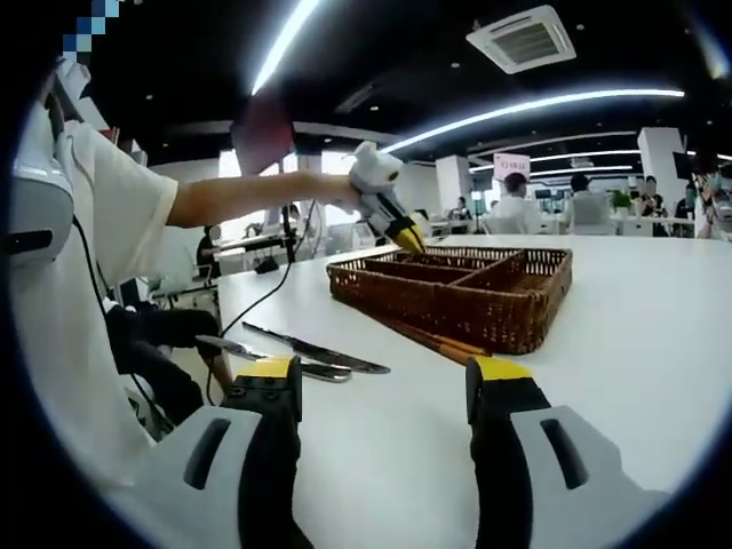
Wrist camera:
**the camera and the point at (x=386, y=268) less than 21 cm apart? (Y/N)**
N

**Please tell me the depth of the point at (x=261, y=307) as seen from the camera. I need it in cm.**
36.9

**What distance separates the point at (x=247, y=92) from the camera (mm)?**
2442

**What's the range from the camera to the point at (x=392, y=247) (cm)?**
104.6

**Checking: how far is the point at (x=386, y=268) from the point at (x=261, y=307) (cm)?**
22.6

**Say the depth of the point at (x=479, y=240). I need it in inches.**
38.6

